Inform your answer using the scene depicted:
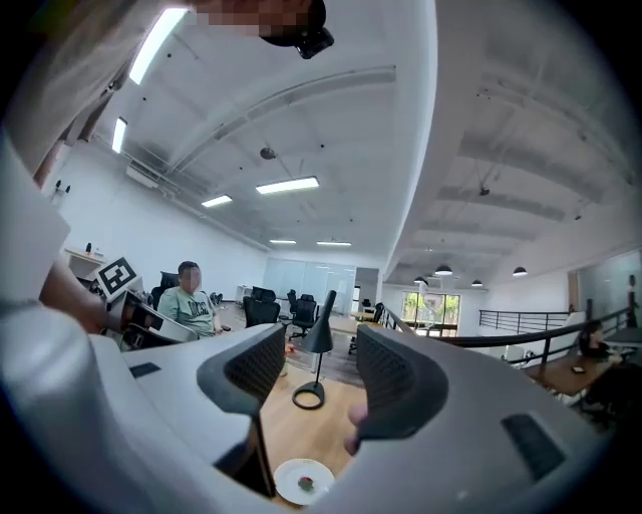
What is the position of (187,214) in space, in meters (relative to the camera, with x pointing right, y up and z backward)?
(-4.314, 1.257, -3.777)

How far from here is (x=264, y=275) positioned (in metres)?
6.189

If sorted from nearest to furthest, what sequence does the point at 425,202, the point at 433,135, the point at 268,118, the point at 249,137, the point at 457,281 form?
1. the point at 433,135
2. the point at 425,202
3. the point at 268,118
4. the point at 249,137
5. the point at 457,281

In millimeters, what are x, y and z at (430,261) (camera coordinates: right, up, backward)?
(4424, -319, -5363)

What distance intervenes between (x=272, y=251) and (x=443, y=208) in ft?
20.447

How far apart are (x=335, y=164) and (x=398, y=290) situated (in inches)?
206.51

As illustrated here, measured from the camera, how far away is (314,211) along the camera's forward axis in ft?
14.965

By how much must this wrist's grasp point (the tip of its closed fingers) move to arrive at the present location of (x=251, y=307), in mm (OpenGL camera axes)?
(-885, -626, -1626)

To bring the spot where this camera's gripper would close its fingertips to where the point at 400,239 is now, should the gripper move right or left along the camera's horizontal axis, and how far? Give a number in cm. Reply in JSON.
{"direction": "right", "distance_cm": 118.2}

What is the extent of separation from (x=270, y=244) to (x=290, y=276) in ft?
5.888

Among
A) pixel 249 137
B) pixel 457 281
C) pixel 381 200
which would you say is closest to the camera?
pixel 249 137

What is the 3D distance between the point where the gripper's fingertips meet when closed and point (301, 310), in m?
3.659

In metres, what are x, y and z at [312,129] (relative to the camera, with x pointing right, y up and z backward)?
(-0.156, 1.991, -2.000)

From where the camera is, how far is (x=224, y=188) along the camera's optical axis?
3791mm

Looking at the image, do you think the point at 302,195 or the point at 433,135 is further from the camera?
the point at 302,195

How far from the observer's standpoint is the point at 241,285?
5.683 meters

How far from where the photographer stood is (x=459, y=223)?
123.67 inches

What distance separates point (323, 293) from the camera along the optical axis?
17.717 ft

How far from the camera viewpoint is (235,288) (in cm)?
545.1

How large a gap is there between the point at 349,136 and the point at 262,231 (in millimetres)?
5247

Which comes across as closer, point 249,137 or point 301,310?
point 249,137

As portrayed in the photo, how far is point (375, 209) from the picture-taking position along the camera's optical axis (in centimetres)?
386.0

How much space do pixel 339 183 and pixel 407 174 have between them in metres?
1.448

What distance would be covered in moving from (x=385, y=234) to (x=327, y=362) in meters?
4.413

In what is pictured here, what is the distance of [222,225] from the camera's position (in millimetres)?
4587

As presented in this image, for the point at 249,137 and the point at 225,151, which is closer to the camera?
the point at 249,137

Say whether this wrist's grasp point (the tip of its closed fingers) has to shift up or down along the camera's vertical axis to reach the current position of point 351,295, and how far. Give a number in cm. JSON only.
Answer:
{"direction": "down", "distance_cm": 145.6}
